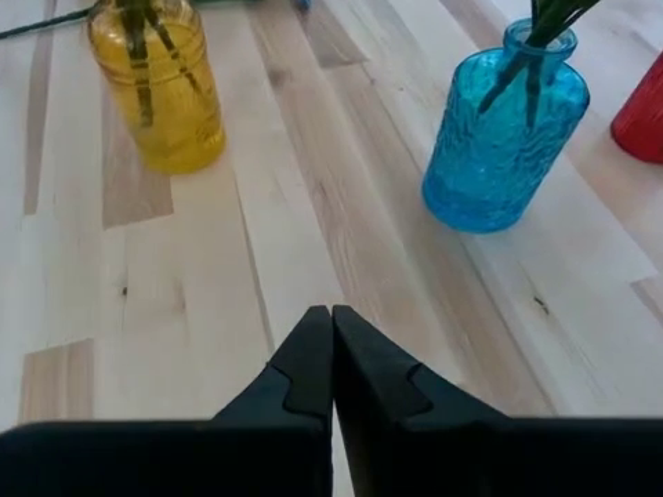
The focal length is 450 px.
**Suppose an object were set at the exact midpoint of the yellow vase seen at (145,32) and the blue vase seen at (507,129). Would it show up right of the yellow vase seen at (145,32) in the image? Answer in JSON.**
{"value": "yes"}

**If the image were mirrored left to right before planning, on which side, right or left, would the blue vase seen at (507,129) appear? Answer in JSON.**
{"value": "left"}

